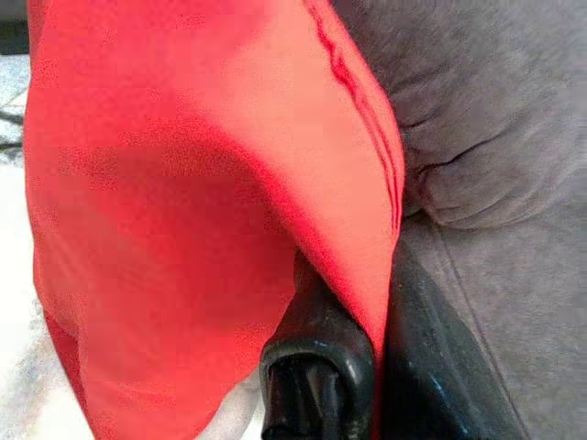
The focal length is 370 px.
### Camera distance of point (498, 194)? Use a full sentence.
The depth at point (498, 194) is 15.9 cm.

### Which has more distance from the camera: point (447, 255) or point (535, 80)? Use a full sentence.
Of the pair point (535, 80) and point (447, 255), the one farther out is point (447, 255).

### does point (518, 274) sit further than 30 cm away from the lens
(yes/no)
no

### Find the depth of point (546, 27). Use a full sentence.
Point (546, 27) appears at a camera distance of 12.8 cm.

